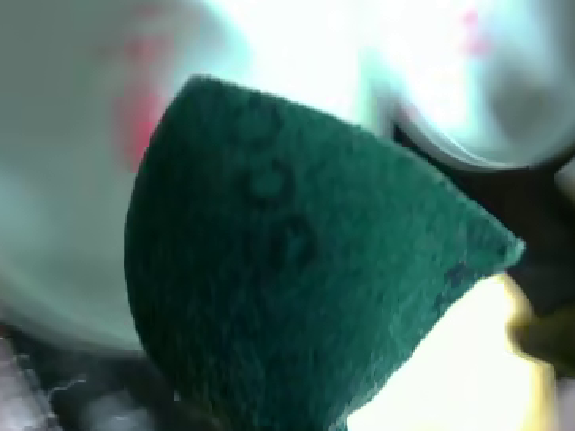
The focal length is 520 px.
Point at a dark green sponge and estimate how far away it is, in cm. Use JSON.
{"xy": [292, 266], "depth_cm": 7.8}
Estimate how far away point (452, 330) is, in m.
0.29
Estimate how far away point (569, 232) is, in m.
0.35
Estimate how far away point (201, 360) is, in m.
0.08
